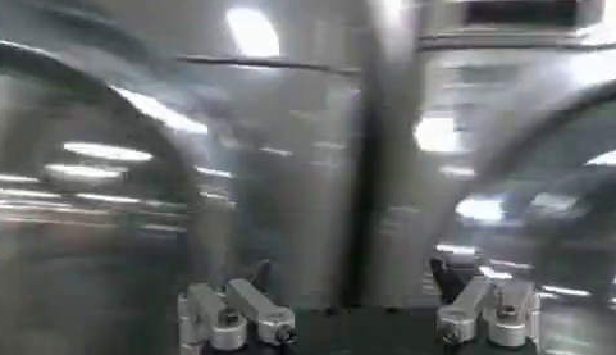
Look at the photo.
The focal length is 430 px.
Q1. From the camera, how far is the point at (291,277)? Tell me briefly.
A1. Roughly 583 mm.

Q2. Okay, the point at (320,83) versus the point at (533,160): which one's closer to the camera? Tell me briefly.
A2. The closer one is the point at (533,160).

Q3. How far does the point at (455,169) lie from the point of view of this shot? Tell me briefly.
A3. It's about 529 mm away.

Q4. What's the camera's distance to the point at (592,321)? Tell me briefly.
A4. I'd say 471 mm.

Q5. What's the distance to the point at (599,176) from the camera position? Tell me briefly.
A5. Close to 478 mm.

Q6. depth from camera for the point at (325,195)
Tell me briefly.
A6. Maybe 590 mm.

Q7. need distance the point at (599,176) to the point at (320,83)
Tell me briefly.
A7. Roughly 374 mm in a straight line.

